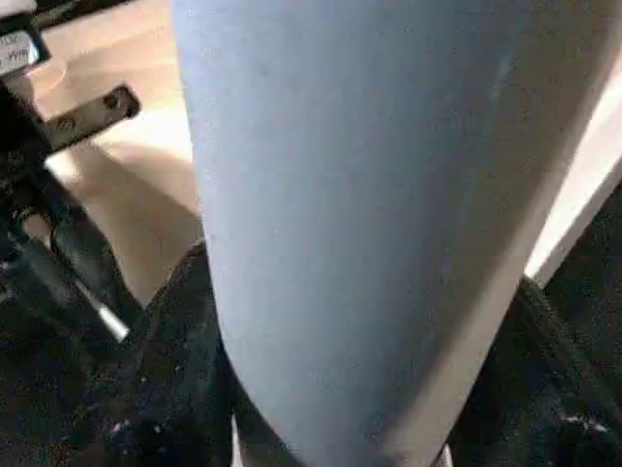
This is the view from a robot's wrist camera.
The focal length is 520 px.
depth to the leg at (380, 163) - 4.7 cm
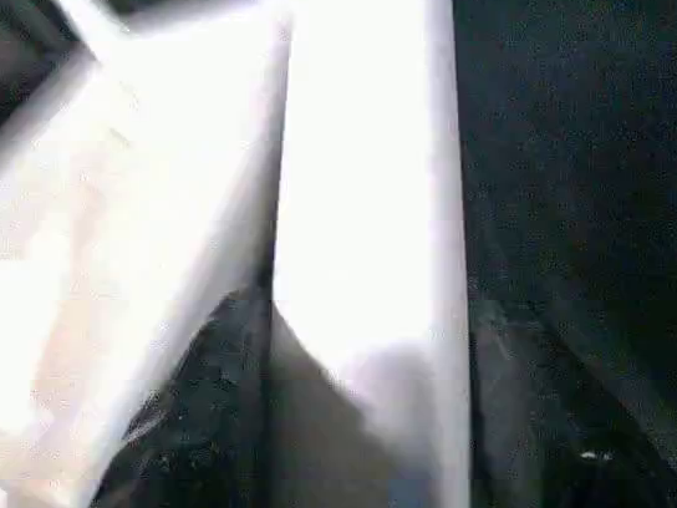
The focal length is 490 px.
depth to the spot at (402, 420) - 8.8 cm
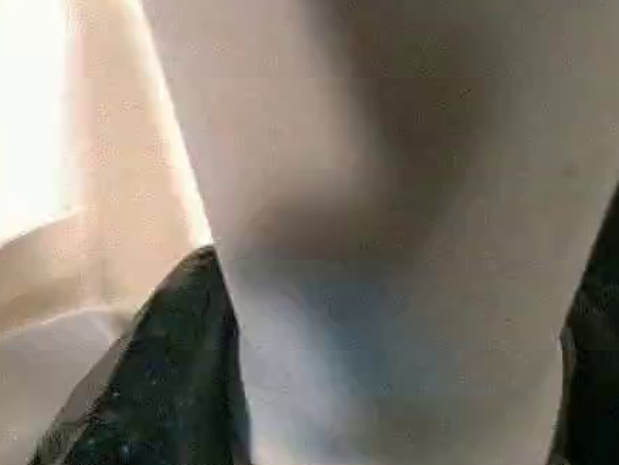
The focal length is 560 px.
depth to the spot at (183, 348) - 7.4 cm
